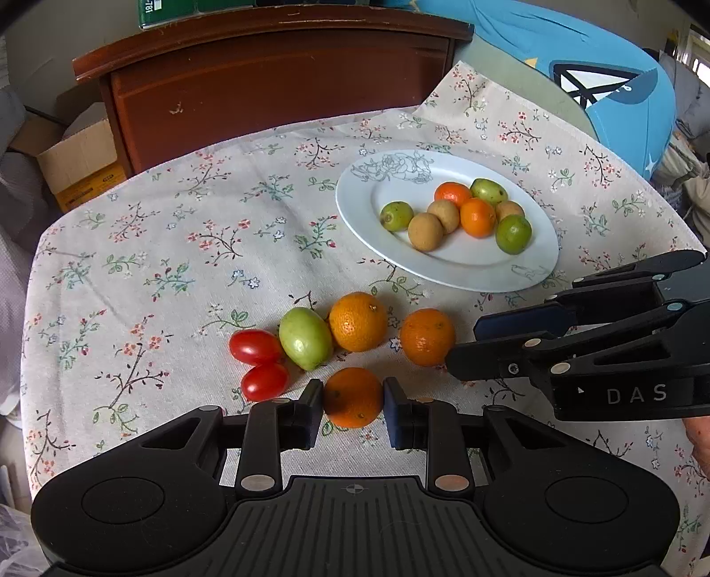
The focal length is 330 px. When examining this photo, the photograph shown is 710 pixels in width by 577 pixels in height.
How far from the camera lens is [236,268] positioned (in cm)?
22.7

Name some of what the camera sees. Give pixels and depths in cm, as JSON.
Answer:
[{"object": "round orange citrus fruit", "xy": [353, 397], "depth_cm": 14.5}, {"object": "floral-print cream tablecloth", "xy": [178, 222], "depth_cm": 25.7}, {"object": "dark red-brown wooden cabinet", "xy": [275, 89], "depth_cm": 30.6}]

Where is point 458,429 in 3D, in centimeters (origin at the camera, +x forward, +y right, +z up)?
(8.5, 2.9, -3.4)

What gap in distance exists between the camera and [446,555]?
0.04 meters

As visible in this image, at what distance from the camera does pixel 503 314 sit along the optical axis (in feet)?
0.55

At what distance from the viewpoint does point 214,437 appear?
8.3 cm

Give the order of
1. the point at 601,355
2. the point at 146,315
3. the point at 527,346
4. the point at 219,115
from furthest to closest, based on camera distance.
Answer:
the point at 219,115 > the point at 146,315 > the point at 527,346 > the point at 601,355

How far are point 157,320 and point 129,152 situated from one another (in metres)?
0.22

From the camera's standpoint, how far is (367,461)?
155 millimetres

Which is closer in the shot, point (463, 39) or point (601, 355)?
point (601, 355)

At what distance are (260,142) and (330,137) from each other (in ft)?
0.26

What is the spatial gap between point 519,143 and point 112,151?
553 millimetres

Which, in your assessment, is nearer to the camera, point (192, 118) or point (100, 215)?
point (100, 215)

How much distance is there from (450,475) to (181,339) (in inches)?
7.22

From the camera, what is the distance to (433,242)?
0.23 m

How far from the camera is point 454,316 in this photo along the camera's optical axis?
216 millimetres

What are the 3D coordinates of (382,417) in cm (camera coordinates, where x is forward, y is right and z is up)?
(17.0, 1.4, -5.9)

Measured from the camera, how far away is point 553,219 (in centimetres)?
30.3
